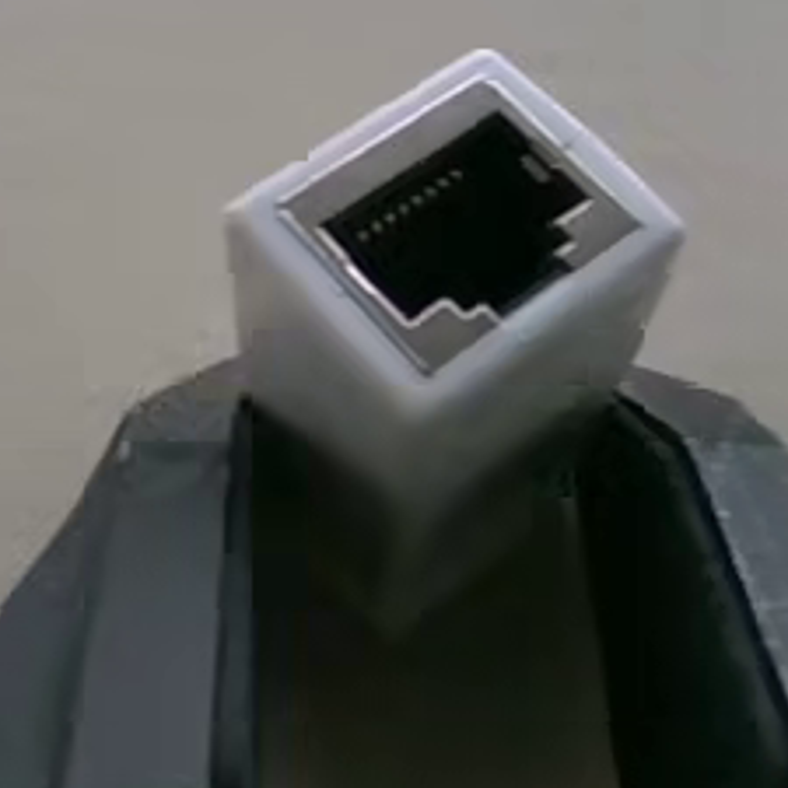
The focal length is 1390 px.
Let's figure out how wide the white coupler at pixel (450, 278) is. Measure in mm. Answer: Approximately 24 millimetres.
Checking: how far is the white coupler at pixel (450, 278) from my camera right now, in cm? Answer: Around 8.2 centimetres.
